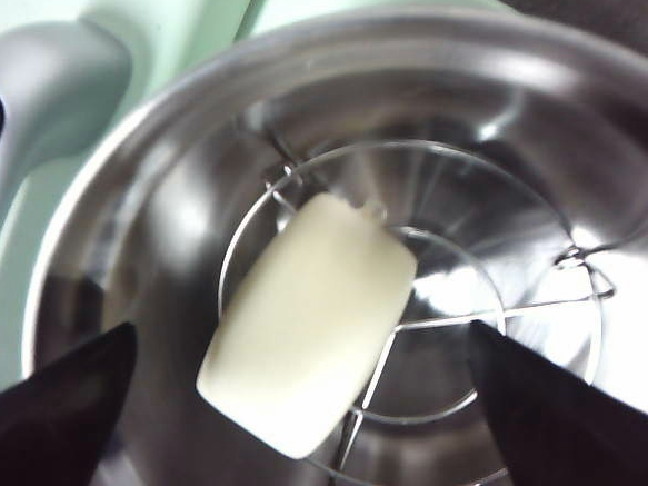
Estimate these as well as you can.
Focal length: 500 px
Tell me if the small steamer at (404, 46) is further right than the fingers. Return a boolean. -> True
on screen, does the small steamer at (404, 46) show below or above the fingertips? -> Above
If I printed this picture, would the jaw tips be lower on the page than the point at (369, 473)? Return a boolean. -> False
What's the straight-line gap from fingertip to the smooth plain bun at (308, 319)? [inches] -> 0.5
